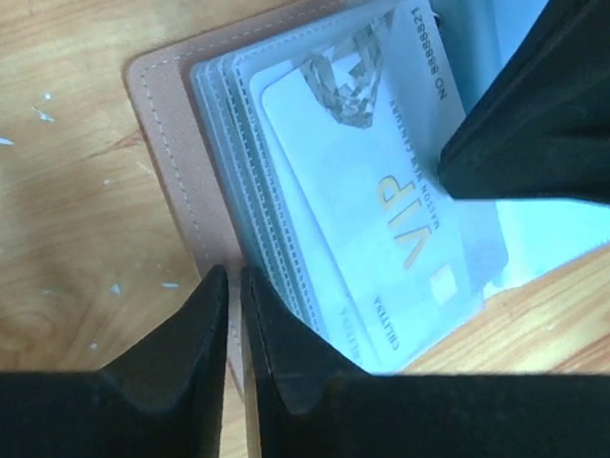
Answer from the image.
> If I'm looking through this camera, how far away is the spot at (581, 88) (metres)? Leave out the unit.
0.100
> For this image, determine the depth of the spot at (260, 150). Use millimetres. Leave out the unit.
131
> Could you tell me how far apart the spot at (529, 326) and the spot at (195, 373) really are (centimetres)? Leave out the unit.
15.9
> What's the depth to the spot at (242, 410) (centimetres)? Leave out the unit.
17.0
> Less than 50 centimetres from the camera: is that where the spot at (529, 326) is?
yes
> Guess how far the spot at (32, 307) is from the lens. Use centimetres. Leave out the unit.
13.5
